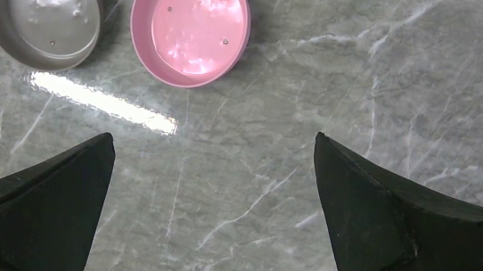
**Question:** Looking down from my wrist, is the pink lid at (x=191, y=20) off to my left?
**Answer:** Yes

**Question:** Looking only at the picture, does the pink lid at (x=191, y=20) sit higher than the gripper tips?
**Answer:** Yes.

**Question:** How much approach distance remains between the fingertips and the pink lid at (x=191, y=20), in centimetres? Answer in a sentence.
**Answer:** Along the tool axis, the pink lid at (x=191, y=20) sits beyond the tool tip by 18.1 cm.

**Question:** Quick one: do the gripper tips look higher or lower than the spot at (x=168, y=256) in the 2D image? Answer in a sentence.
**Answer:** In the 2D image, the gripper tips appear higher than the spot at (x=168, y=256).

